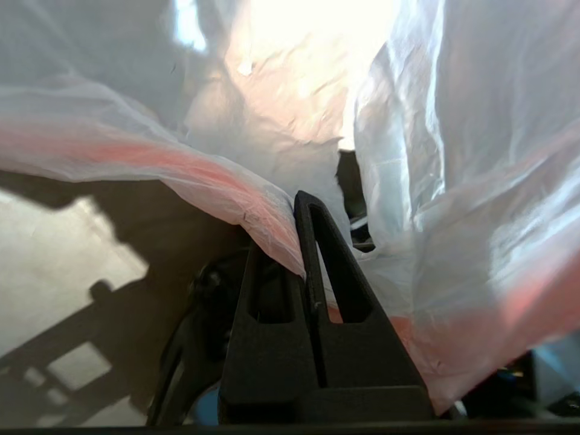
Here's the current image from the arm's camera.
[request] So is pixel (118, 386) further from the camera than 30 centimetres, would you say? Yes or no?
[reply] yes
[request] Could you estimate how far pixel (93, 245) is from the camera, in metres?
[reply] The depth is 0.477 metres.
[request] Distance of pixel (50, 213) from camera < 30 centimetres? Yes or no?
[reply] no
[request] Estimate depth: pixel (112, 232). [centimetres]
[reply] I'd say 47.7 centimetres.
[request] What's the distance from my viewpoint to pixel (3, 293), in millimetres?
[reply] Roughly 466 millimetres from the viewpoint.
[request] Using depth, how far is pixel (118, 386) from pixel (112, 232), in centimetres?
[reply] Close to 28.9 centimetres.
